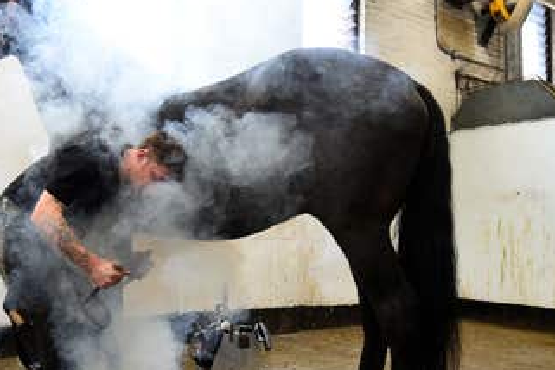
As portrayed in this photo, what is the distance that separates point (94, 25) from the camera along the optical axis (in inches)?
73.2

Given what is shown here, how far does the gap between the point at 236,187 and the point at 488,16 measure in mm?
5261

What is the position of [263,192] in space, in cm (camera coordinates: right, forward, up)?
(-6, 189, -3)

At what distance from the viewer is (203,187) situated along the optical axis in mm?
1854

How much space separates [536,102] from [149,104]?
4.44 metres

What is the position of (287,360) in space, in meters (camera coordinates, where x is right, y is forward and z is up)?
(0.04, 3.31, -1.04)

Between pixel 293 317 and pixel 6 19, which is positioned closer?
pixel 6 19

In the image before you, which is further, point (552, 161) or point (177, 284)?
point (552, 161)

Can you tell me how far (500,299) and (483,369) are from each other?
208 centimetres

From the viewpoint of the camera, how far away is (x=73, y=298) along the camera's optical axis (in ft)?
5.40

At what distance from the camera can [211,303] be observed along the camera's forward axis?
12.4 feet

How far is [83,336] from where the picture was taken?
1.77 m

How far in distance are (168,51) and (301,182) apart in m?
2.04

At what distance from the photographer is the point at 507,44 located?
266 inches

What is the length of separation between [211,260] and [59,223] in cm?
248

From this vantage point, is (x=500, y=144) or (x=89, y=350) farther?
(x=500, y=144)

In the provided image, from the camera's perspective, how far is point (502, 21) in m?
5.99

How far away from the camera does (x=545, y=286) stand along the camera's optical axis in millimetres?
4967

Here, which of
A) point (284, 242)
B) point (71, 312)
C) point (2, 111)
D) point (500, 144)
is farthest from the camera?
point (500, 144)

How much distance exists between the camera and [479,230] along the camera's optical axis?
541 centimetres

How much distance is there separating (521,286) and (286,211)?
3876 millimetres

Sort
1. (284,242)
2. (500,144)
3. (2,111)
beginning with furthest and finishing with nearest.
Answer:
1. (500,144)
2. (284,242)
3. (2,111)

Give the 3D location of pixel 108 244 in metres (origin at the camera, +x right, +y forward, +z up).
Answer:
(-0.58, 1.80, -0.20)
